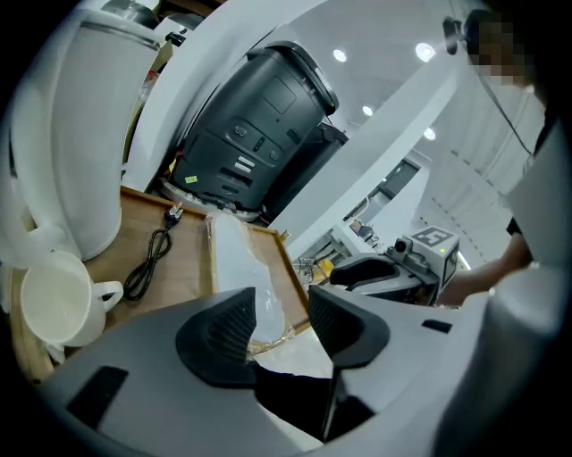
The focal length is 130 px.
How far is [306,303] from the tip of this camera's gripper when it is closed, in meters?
0.252

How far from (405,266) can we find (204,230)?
0.366 meters

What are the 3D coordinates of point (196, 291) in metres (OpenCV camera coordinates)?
(-0.141, 0.105, 0.179)

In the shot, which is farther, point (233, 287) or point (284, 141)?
point (284, 141)

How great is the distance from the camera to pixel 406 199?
4.089 meters

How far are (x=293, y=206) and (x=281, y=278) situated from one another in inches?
22.91

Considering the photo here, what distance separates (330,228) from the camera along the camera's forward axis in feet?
2.792

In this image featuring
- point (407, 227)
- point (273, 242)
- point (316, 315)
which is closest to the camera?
point (316, 315)

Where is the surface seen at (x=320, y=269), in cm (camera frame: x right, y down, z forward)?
(42.0, 51.4, 152.0)

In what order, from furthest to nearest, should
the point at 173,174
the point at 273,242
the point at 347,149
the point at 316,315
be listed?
the point at 347,149, the point at 173,174, the point at 273,242, the point at 316,315

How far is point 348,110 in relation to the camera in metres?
4.320

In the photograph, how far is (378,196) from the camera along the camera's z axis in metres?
5.068

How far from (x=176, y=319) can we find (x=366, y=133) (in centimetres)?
95.8

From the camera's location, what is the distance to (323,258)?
53.29 inches

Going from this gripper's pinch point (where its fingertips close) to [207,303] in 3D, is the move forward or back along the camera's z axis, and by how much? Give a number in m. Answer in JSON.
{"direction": "back", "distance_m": 0.032}

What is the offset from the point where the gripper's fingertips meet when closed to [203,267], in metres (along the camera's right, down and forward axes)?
(-0.155, 0.022, 0.105)

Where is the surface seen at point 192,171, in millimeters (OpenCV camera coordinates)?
(-467, -275, 577)

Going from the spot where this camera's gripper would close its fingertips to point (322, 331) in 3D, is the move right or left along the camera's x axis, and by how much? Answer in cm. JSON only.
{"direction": "right", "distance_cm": 2.3}

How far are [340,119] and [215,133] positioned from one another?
21.246 feet

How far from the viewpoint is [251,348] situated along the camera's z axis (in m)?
0.148

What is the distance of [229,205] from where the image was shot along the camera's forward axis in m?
0.815

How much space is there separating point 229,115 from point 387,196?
629.7cm

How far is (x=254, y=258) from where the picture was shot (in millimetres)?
263

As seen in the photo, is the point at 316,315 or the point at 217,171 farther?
the point at 217,171

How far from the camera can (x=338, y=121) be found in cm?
474.7

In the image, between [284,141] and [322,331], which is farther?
[284,141]

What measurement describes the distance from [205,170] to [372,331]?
2.576 ft
